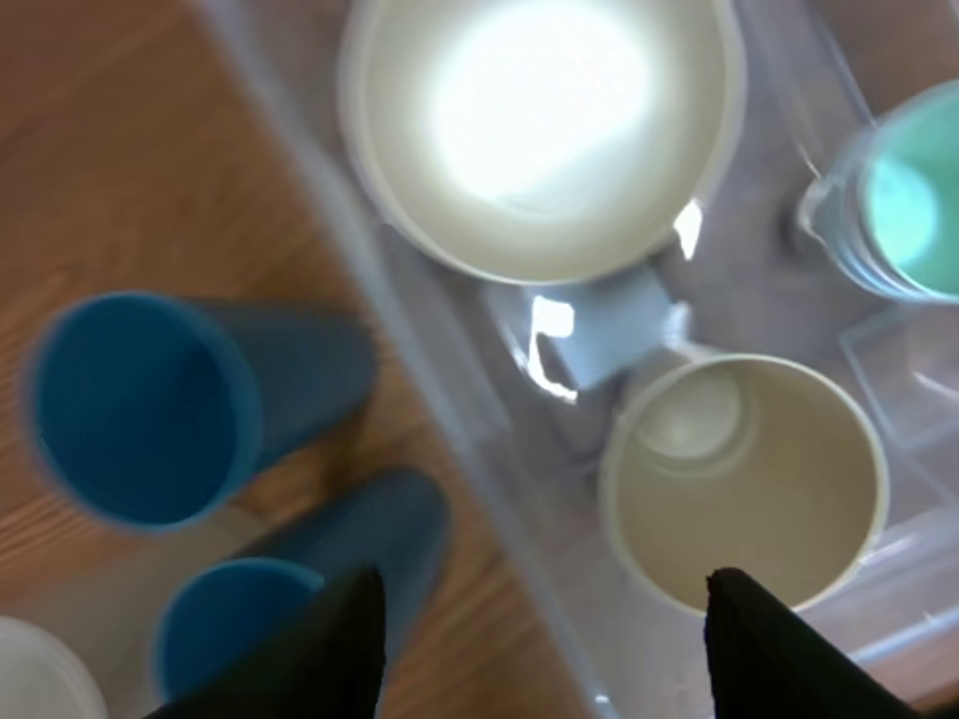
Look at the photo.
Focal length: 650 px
How far apart are the jaw tips and the cup @ (x=950, y=210)?

291 millimetres, roughly.

